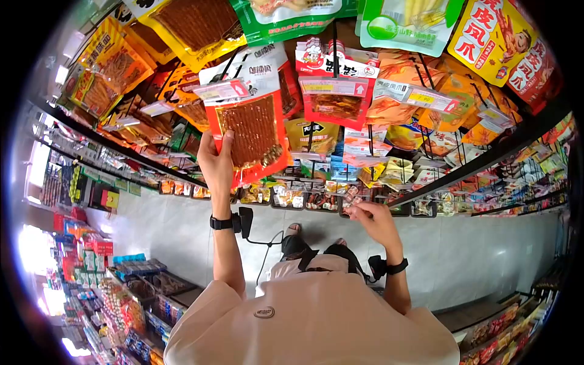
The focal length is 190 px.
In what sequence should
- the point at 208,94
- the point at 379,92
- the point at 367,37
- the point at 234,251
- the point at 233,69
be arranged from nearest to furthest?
the point at 367,37
the point at 208,94
the point at 233,69
the point at 379,92
the point at 234,251

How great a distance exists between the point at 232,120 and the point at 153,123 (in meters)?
0.46

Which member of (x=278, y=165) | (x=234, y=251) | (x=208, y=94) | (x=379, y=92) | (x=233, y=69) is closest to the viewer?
(x=208, y=94)

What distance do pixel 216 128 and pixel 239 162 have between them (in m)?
0.10

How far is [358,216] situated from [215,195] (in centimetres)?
33.8

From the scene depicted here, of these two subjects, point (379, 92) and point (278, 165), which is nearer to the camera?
point (379, 92)

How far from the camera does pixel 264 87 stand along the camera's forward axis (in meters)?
0.37

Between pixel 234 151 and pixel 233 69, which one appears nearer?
pixel 233 69

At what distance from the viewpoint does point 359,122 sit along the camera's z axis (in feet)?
1.53

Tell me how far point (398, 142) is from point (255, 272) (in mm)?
1550

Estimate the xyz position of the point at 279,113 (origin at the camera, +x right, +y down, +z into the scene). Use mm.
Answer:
(-45, -165, 424)

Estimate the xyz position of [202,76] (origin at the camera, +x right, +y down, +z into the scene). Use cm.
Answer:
(-18.6, -20.7, 28.7)

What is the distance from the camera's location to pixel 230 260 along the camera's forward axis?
39.1 cm

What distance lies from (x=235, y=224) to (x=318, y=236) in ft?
4.55

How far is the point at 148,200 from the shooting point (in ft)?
5.89

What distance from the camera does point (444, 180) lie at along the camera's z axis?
0.44 m

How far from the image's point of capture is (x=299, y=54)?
0.32m

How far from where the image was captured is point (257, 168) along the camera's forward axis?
1.469 ft

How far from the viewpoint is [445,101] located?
213 mm

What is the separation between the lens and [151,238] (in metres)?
1.78

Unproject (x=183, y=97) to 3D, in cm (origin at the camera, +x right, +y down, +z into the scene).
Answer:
(-30.9, -23.0, 39.6)

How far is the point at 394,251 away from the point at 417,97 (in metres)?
0.34

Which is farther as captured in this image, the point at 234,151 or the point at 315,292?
the point at 234,151
